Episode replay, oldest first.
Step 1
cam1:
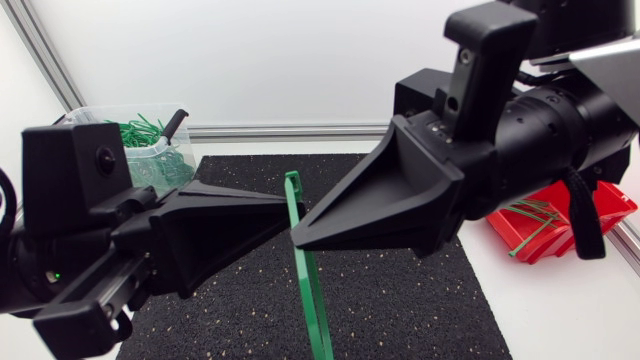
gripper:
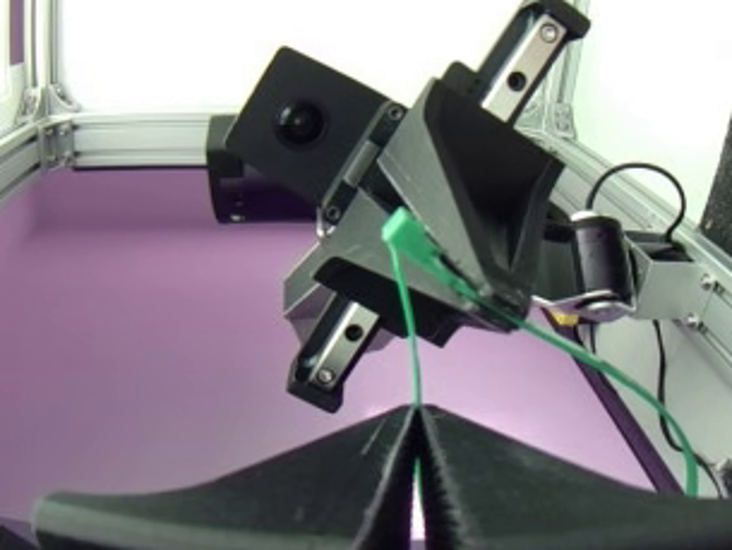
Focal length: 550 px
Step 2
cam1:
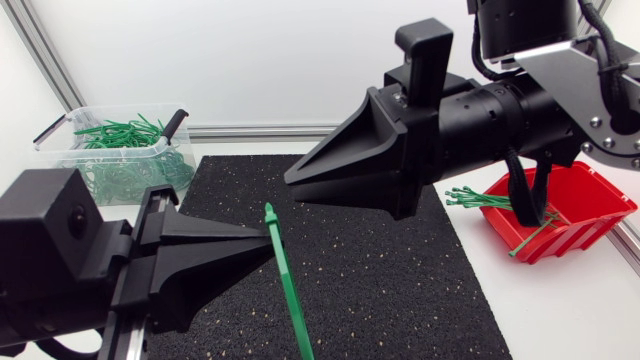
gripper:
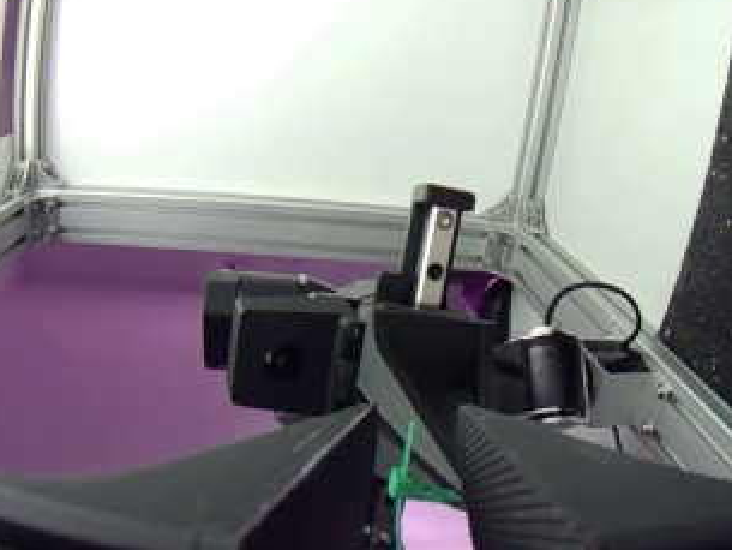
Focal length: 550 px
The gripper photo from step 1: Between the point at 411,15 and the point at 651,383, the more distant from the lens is the point at 411,15.
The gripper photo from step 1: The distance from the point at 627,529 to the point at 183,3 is 778 mm.
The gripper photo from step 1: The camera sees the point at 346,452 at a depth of 74 mm.
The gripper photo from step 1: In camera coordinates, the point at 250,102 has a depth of 183 mm.
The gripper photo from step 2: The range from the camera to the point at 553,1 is 668 mm.
